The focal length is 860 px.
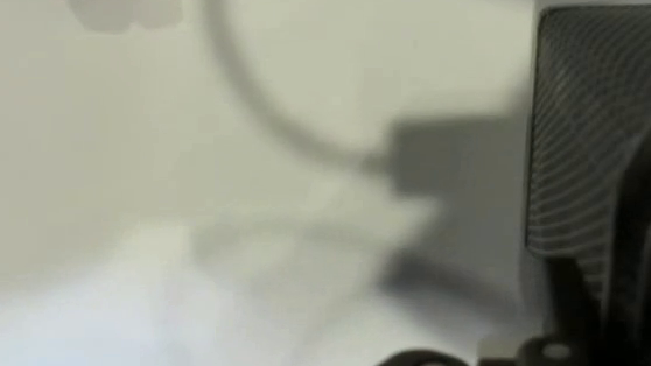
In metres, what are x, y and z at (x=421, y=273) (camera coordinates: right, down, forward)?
(0.036, 0.034, 0.315)

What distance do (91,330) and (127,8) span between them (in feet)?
0.39

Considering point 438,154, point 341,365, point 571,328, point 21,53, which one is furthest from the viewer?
point 341,365

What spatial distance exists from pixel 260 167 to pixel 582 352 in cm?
18.0

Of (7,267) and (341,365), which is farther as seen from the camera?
(341,365)

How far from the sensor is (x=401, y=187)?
29.8 centimetres

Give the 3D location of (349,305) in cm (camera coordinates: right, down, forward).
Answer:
(0.9, 4.6, 31.8)

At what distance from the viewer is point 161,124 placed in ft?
0.92

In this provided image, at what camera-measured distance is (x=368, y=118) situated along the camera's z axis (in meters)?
0.29

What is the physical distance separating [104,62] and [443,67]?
10.5 cm

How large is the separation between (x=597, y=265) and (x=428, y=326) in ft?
0.58

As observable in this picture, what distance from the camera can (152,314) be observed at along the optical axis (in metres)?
0.31

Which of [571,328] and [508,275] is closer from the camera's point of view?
[571,328]

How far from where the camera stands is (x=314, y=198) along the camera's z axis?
0.30 meters

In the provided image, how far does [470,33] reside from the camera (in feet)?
0.90

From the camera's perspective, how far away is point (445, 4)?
10.63 inches

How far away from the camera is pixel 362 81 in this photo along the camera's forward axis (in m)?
0.28

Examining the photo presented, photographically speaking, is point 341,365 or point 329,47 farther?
point 341,365

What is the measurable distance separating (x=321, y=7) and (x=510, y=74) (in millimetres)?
66

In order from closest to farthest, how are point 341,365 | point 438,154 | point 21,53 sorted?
1. point 21,53
2. point 438,154
3. point 341,365

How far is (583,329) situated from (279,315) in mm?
194

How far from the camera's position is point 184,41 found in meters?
0.27

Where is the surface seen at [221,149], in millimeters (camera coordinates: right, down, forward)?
(-33, -11, 287)
